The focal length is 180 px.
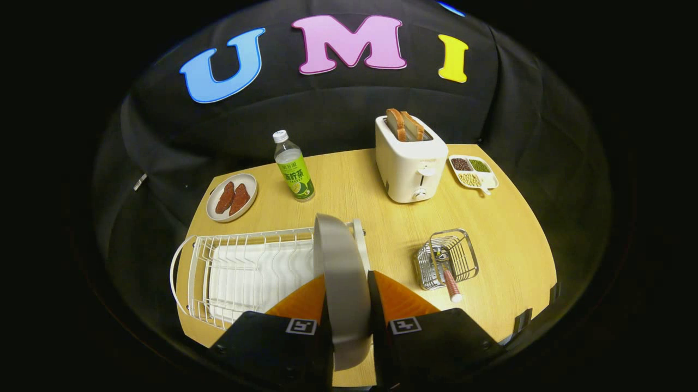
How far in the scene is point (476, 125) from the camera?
2.130 feet

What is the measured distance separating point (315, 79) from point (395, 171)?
0.39 m

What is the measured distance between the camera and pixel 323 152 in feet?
2.02

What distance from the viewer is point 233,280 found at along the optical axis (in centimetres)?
28.9

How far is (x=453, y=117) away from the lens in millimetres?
596

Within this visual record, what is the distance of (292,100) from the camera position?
43.1 centimetres

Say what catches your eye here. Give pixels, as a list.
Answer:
- pale wooden table (507, 228)

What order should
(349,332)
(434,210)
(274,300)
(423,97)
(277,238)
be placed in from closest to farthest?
1. (349,332)
2. (274,300)
3. (277,238)
4. (434,210)
5. (423,97)

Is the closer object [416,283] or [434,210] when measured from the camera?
[416,283]

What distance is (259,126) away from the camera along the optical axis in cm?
46.7

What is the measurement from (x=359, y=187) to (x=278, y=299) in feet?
1.19

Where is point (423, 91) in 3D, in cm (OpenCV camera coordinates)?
(25.2, -46.3, 48.0)

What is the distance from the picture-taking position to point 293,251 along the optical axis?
1.115ft

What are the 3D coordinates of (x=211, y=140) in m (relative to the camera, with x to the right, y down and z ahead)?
(-0.500, -0.254, 0.440)

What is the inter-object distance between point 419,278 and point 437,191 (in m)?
0.27

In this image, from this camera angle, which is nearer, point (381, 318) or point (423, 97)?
point (381, 318)

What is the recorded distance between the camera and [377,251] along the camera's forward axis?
344mm

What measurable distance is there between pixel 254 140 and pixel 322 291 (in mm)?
598
